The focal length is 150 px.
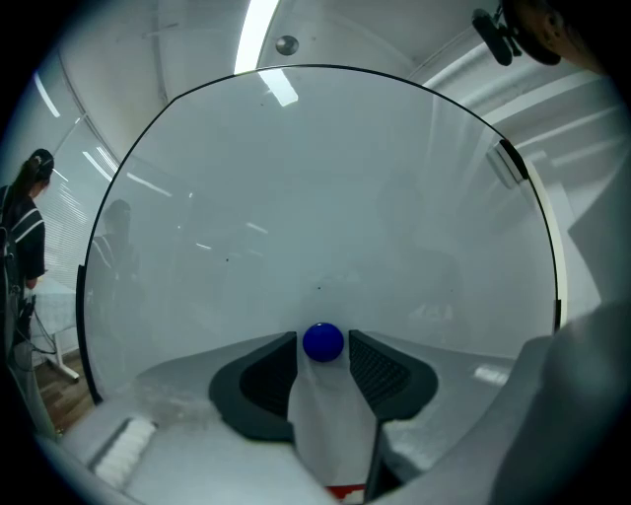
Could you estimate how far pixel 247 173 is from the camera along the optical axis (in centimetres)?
14.2

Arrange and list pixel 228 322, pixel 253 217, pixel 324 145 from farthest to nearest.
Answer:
pixel 324 145 → pixel 253 217 → pixel 228 322

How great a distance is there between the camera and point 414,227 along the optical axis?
13.1 centimetres

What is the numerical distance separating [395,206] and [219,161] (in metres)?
0.21

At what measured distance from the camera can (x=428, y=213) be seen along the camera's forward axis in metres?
0.14

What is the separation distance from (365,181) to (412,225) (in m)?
0.07

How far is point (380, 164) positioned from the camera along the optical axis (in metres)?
0.15

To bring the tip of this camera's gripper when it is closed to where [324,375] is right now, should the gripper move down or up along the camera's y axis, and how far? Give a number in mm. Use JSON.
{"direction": "down", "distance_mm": 61}

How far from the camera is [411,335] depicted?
0.397ft

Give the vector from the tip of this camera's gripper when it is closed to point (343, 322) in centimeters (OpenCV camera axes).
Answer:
(1.4, 0.5, 1.1)

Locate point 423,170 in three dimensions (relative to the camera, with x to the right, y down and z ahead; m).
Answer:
(0.131, -0.105, 0.148)

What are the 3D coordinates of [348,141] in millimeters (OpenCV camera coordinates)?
(37, -137, 154)

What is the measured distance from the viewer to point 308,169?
5.64 inches

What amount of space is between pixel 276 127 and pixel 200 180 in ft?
0.39

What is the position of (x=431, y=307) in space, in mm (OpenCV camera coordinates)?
(106, 50, 115)

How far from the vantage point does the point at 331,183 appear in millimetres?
139

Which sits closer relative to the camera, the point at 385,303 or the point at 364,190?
the point at 385,303

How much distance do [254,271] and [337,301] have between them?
2.91 inches

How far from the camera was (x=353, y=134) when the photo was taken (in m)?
0.16

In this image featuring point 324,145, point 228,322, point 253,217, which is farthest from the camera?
point 324,145

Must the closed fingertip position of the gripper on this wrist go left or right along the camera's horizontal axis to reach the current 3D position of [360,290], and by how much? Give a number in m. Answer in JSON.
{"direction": "right", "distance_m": 0.027}

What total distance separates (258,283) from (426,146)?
278 mm

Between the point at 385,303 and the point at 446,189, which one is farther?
the point at 446,189

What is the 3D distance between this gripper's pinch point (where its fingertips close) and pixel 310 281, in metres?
0.04

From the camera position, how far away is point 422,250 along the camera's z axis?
127 millimetres

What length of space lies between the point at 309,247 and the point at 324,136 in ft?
0.47
